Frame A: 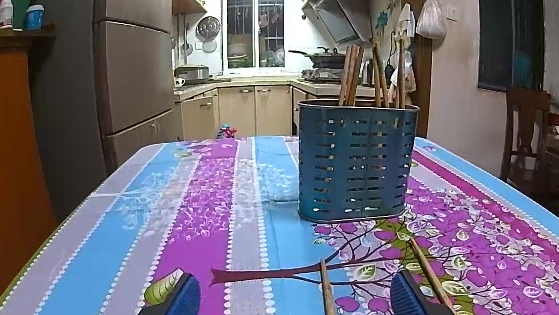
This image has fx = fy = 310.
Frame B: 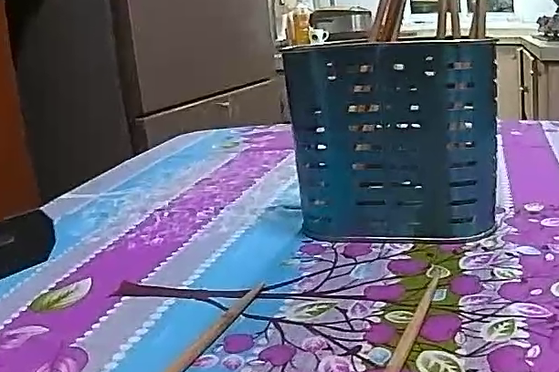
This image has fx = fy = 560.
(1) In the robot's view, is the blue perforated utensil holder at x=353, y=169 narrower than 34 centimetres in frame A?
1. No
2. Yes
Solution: 2
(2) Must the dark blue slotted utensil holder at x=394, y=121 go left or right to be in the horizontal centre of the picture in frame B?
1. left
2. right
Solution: 1
